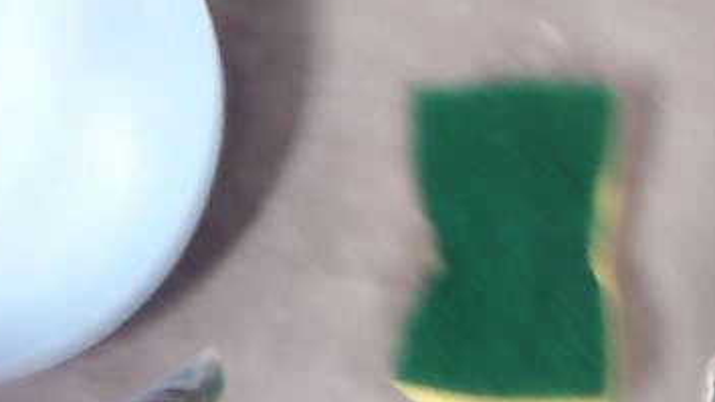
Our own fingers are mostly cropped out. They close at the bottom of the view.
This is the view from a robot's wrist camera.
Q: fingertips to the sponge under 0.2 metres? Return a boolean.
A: True
